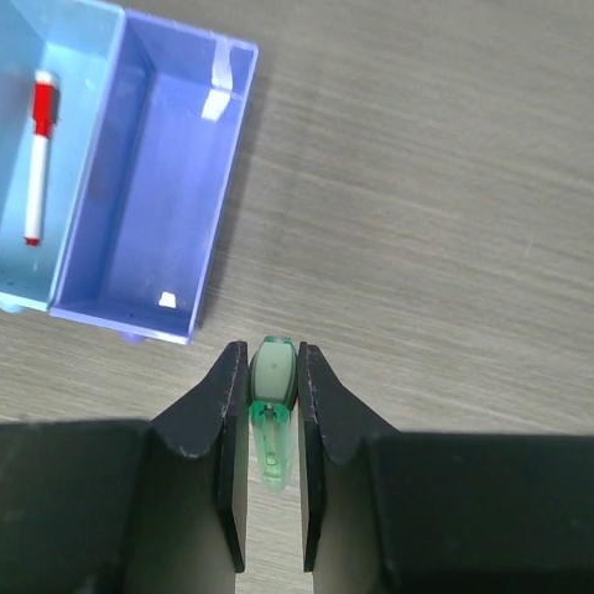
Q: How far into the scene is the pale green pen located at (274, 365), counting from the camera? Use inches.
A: 5
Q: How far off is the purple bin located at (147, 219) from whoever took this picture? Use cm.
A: 33
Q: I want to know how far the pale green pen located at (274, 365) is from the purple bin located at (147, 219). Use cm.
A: 23
